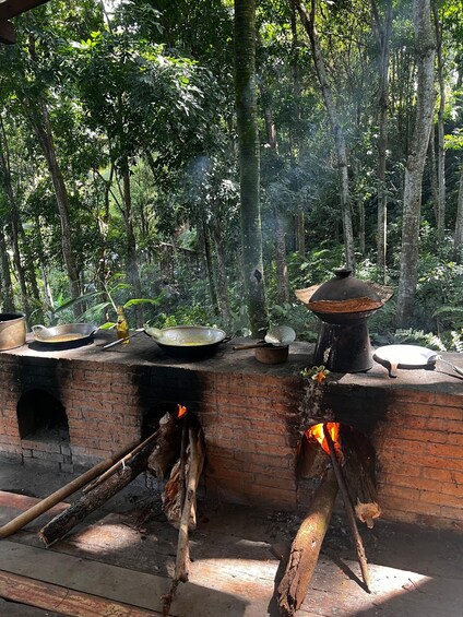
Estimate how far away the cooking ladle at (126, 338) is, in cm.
350.6
